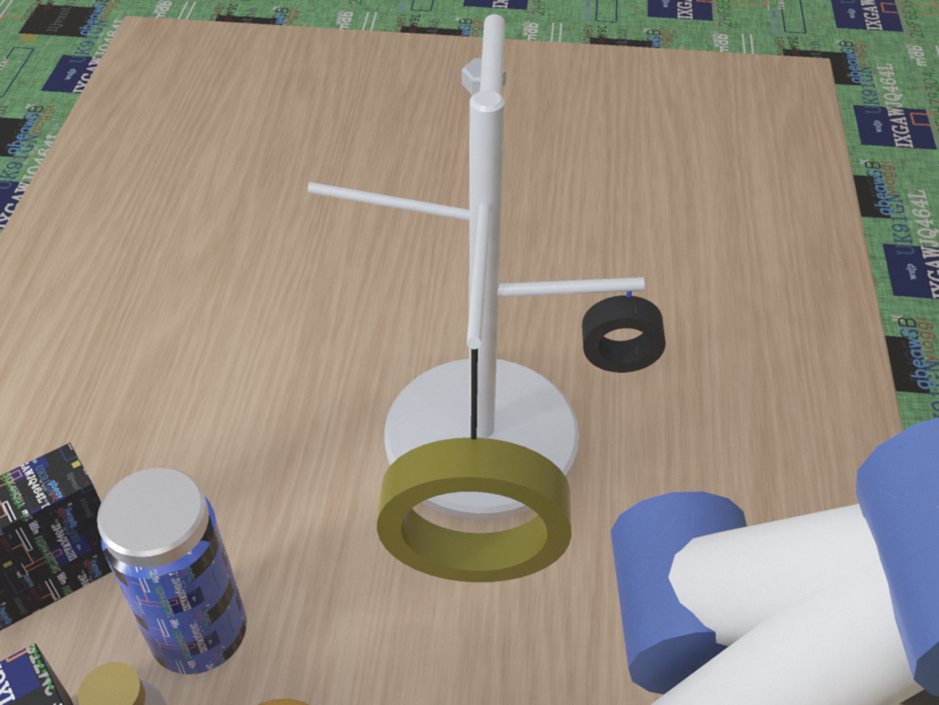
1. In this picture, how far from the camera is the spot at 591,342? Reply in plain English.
I'd say 67 centimetres.
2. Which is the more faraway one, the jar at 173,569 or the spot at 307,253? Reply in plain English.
The spot at 307,253 is farther.
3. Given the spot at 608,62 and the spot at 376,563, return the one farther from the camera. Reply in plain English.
The spot at 608,62 is more distant.
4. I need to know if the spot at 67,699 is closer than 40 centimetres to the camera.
No.
